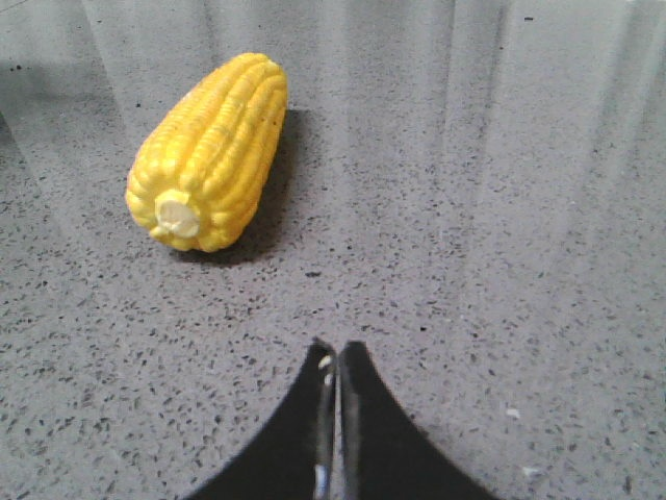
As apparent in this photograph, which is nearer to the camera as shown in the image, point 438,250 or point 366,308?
point 366,308

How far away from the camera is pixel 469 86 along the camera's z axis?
0.37 meters

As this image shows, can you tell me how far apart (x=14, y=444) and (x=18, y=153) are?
0.20m

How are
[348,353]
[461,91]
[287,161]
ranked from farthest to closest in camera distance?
1. [461,91]
2. [287,161]
3. [348,353]

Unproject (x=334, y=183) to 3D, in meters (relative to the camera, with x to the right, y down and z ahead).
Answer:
(-0.001, -0.029, 0.263)

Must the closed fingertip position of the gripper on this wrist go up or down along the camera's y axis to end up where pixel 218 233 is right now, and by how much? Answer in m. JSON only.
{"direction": "up", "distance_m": 0.034}

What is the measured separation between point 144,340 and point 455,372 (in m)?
0.11

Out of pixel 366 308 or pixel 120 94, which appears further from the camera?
pixel 120 94

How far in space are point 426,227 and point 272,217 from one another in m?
0.07

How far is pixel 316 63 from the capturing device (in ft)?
1.36

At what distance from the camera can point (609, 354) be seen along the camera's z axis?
0.17 metres

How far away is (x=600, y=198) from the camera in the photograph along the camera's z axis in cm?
24.8

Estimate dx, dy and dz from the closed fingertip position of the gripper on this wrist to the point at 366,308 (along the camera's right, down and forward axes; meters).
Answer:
(0.010, -0.006, 0.074)

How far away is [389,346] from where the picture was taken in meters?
0.18

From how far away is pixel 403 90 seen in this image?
364 mm

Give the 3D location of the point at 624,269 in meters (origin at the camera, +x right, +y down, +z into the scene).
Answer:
(0.116, 0.012, 0.207)

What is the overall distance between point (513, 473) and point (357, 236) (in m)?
0.12

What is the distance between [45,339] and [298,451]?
0.480 feet

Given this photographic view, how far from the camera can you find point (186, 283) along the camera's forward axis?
0.20 meters

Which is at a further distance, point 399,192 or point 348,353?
point 399,192

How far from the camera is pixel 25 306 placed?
0.640ft

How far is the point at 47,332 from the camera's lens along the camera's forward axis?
7.27 inches

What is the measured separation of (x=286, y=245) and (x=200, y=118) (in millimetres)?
64

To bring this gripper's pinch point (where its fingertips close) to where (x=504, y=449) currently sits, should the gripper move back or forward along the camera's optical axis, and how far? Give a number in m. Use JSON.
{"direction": "forward", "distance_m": 0.029}

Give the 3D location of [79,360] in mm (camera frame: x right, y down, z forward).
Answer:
(-87, 41, 174)

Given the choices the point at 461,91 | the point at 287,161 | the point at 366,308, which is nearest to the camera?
the point at 366,308

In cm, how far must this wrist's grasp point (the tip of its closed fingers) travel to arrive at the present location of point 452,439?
5.3
